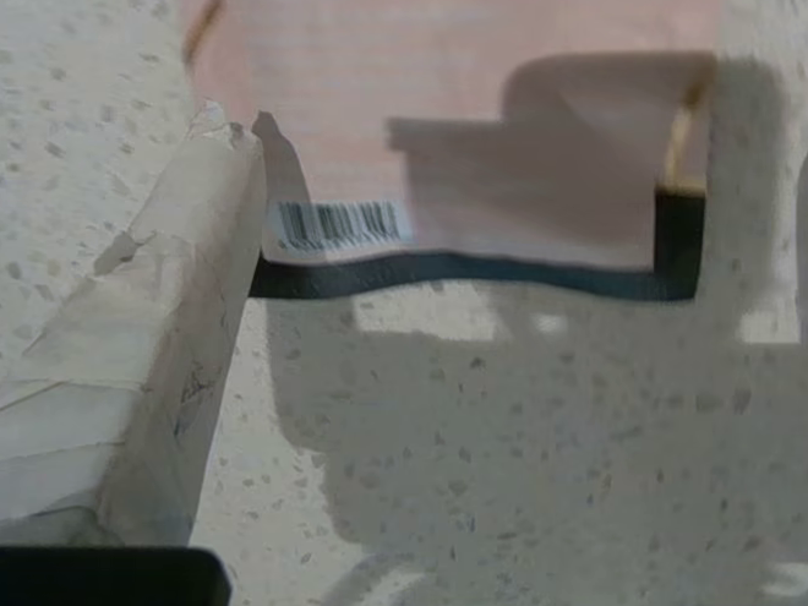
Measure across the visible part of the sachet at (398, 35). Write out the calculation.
Real size ~ 8.6 cm
Edge pixels: (185, 35), (718, 35)
Apparent size = 718 - 185 = 533 px
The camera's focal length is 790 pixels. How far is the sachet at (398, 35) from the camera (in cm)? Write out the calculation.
Distance from the camera = focal length * real size / apparent size = 790 * 8.6 / 533 = 12.7 cm
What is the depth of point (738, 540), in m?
0.160
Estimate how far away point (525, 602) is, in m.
0.171
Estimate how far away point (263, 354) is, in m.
0.155
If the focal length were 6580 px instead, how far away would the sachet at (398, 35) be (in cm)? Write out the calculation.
Distance from the camera = focal length * real size / apparent size = 6580 * 8.6 / 533 = 106.2 cm
